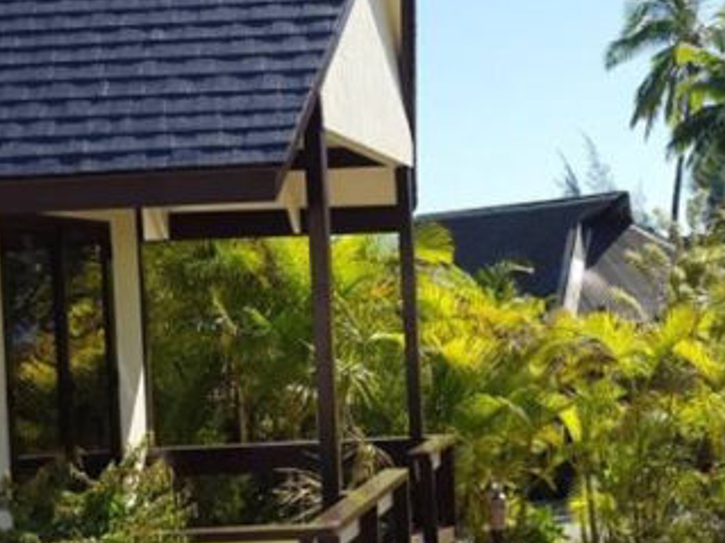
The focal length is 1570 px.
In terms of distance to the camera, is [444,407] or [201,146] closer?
[201,146]

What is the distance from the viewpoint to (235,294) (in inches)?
544

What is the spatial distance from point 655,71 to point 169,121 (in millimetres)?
38712

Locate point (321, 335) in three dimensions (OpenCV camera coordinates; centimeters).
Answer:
(-18, 29, 709)

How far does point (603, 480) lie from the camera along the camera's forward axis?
47.2ft

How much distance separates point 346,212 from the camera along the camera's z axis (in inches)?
420

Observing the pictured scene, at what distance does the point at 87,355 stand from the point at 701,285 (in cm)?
798

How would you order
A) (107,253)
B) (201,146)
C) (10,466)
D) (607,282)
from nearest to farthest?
1. (201,146)
2. (10,466)
3. (107,253)
4. (607,282)

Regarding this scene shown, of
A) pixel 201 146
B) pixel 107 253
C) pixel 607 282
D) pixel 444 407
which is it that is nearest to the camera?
pixel 201 146

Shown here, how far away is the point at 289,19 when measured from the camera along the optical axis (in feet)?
24.3

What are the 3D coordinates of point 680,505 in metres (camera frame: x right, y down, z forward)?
(2.97, 2.19, 14.48)

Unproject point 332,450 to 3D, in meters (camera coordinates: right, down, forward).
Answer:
(-0.13, 0.81, 7.07)

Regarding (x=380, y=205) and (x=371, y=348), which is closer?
(x=380, y=205)

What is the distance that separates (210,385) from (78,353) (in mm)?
4176

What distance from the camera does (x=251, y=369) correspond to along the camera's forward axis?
523 inches

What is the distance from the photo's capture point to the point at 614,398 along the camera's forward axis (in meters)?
14.1

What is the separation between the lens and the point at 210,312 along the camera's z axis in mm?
13672

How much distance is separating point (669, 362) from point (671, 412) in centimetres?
48

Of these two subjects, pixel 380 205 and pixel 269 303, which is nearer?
pixel 380 205

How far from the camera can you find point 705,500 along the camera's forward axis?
14367 mm

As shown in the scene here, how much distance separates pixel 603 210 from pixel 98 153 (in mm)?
24301

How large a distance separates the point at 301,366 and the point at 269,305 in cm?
86

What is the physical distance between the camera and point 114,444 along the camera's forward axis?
9933 millimetres
